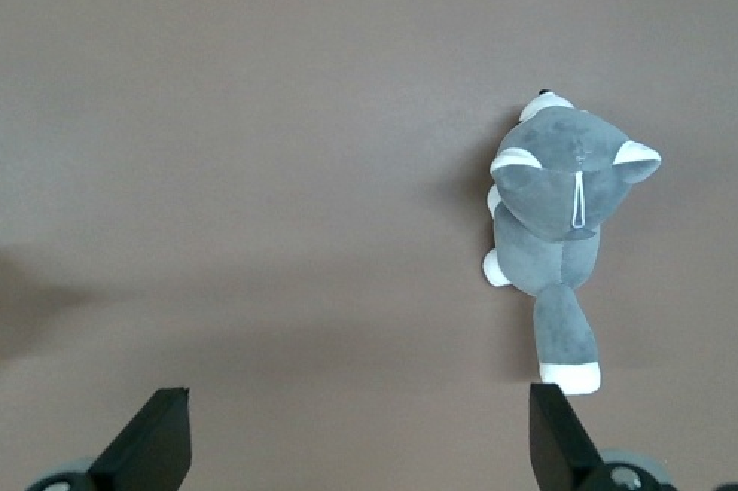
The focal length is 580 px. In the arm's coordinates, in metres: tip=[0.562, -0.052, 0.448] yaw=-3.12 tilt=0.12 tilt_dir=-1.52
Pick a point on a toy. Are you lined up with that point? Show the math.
Toy: at (564, 170)
Where the gripper would land: (385, 242)
Gap right in the image ≈ 0.149 m
Gap up in the image ≈ 0.071 m
Image right, in the arm's axes = (cos(yaw), sin(yaw)) = (cos(-3.12), sin(-3.12)) = (-1.000, -0.022)
Image up, in the arm's axes = (-sin(yaw), cos(yaw)) = (0.022, -1.000)
Move = gap right × image right + gap up × image up = 0.149 × (-1.000, -0.022) + 0.071 × (0.022, -1.000) = (-0.147, -0.074) m
Target = tip + move = (0.562, -0.052) + (-0.147, -0.074) = (0.415, -0.126) m
Distance to move = √((-0.147)² + (-0.074)²) = 0.165 m
Lined up (within 0.02 m)? 0.165 ≥ 0.02, so no
